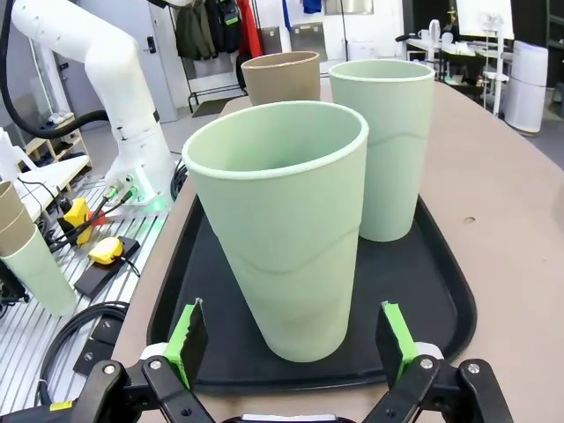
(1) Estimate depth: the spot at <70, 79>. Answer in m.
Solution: 3.615 m.
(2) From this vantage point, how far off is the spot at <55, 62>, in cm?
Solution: 326.4 cm.
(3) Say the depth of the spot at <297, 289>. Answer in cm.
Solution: 15.5 cm.
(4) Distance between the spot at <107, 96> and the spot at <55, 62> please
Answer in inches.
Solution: 175.4 in.
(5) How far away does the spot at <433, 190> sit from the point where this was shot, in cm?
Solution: 35.7 cm.
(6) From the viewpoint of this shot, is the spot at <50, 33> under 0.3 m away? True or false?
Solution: False.
